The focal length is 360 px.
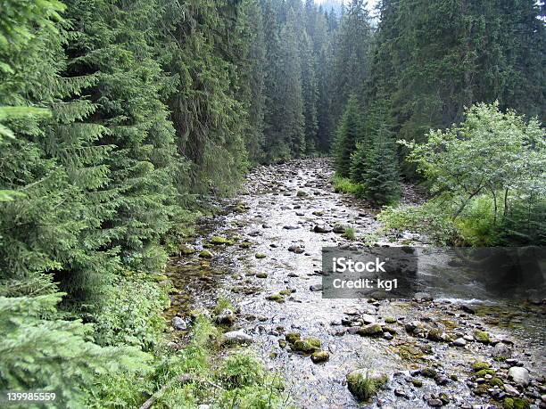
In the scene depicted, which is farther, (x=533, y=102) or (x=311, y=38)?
(x=311, y=38)

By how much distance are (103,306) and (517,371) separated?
228 inches

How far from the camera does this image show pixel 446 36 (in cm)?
1753

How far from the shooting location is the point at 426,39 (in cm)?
1827

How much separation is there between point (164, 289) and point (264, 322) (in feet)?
7.27

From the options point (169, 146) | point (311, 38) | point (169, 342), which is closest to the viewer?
point (169, 342)

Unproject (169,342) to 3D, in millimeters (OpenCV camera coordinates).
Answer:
(-1583, 2124, 5496)

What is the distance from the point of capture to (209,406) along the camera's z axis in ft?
13.1

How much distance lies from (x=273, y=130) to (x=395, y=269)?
2836cm

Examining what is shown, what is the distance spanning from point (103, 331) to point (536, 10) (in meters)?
22.5

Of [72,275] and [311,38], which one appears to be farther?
[311,38]

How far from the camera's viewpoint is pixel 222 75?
1220 centimetres

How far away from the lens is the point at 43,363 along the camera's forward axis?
5.05 feet

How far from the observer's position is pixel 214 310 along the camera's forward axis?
6688 millimetres

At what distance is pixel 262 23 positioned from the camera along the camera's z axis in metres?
34.9

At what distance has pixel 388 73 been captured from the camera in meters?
25.4

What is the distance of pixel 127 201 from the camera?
615 cm

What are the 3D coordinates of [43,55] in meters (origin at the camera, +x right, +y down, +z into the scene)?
(-2.55, -1.65, 3.97)

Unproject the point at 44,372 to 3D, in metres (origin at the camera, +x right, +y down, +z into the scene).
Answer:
(-0.98, 0.72, 1.53)

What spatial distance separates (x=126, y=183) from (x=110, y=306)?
86.9 inches

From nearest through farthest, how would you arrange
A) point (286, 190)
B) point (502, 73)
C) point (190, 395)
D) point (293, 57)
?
point (190, 395), point (502, 73), point (286, 190), point (293, 57)

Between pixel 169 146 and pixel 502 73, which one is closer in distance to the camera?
pixel 169 146

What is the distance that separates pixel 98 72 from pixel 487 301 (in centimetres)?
840
